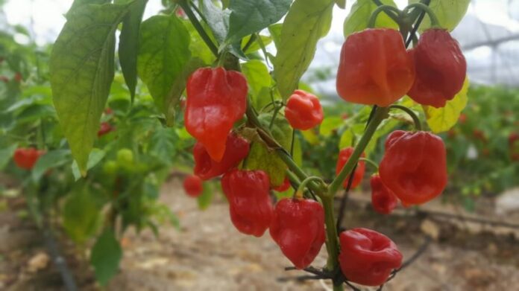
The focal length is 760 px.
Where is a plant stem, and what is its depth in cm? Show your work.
Pixel: (358, 149)
Edges: (329, 195), (385, 107)
Size in the image = √((385 - 329)² + (195 - 107)²) = 104 px
Actual size ≈ 6.5 cm
Distance = focal length · actual size / size in the image = 760 · 6.5 / 104 = 47.5 cm
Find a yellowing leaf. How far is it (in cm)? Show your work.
Pixel: (447, 112)
Edges: (431, 128), (468, 82)
Size in the image = √((468 - 431)² + (128 - 82)²) = 59 px
Actual size ≈ 4.1 cm
Distance = focal length · actual size / size in the image = 760 · 4.1 / 59 = 52.8 cm
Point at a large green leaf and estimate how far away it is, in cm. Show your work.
Pixel: (163, 58)
Edges: (163, 16), (166, 117)
Size in the image = √((166 - 163)² + (117 - 16)²) = 101 px
Actual size ≈ 6.5 cm
Distance = focal length · actual size / size in the image = 760 · 6.5 / 101 = 48.9 cm
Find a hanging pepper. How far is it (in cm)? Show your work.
Pixel: (214, 106)
Edges: (209, 155), (220, 68)
Size in the image = √((220 - 209)² + (155 - 68)²) = 88 px
Actual size ≈ 5.2 cm
Distance = focal length · actual size / size in the image = 760 · 5.2 / 88 = 44.9 cm
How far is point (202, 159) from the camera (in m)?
0.507
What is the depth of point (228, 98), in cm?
45.1
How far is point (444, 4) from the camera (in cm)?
49.1
